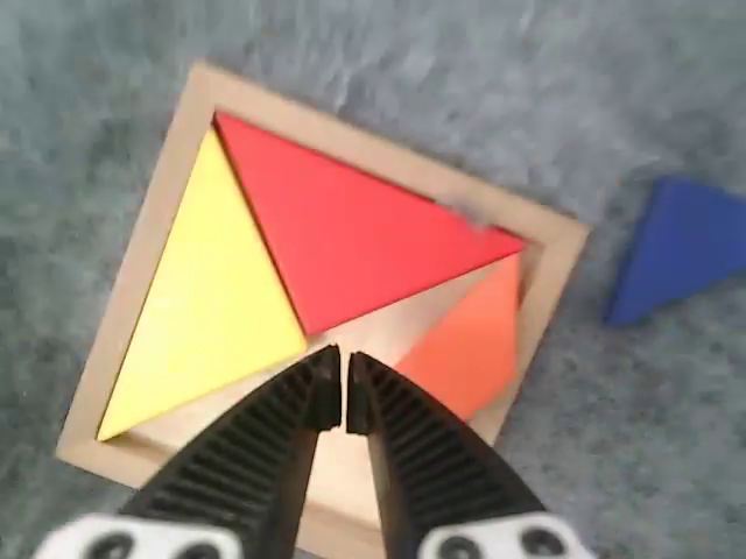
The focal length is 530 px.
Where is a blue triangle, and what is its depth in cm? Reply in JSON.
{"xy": [682, 242], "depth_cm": 15.1}
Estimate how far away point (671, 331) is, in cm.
16.1
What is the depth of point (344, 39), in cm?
15.4
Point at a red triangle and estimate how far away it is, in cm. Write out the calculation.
Pixel: (339, 225)
Endpoints: (306, 332), (372, 176)
Apparent size = sqrt((372 - 306)^2 + (332 - 176)^2) = 169 px
Actual size: about 5.0 cm
Depth = focal length * actual size / apparent size = 530 * 5.0 / 169 = 15.7 cm
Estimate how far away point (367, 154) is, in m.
0.150
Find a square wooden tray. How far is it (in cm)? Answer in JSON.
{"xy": [557, 249], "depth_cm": 15.2}
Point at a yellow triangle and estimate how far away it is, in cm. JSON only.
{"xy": [205, 306], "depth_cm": 15.8}
